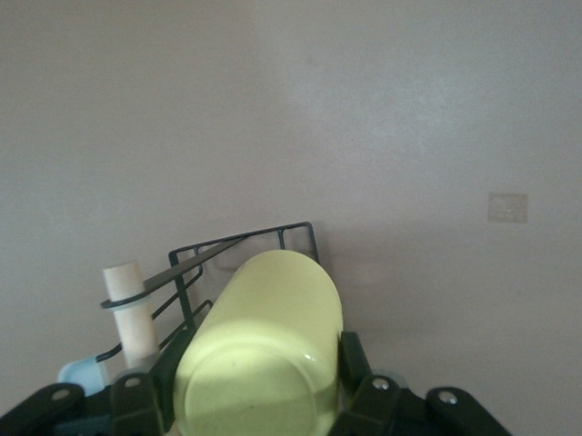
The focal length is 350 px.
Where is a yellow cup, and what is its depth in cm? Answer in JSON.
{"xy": [257, 371], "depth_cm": 11.6}
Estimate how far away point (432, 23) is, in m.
0.276
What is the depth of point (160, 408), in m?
0.115
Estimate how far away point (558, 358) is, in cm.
28.7
